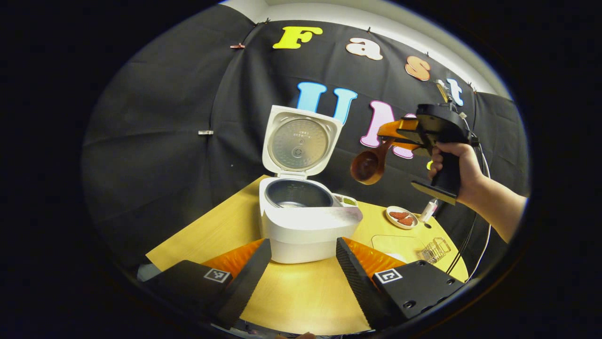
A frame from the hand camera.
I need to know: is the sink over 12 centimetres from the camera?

sink not visible

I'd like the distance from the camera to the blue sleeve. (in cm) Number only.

no blue sleeve in view

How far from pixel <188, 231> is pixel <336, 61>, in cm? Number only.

113.1

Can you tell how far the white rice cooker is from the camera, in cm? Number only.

26.3

